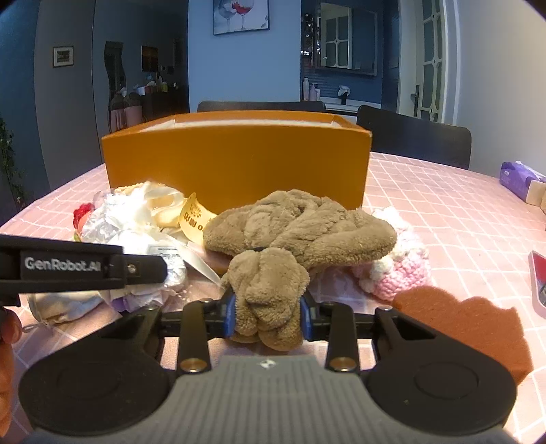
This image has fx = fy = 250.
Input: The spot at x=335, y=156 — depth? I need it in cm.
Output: Roughly 22.4 cm.
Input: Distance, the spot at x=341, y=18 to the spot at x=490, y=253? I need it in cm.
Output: Roughly 254.6 cm.
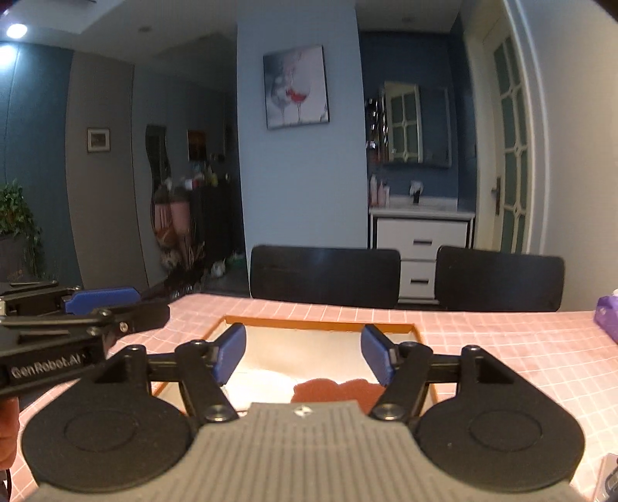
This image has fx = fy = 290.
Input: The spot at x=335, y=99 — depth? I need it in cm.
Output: Roughly 168.2 cm.
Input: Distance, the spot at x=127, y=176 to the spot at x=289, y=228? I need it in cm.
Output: Roughly 158.0 cm.
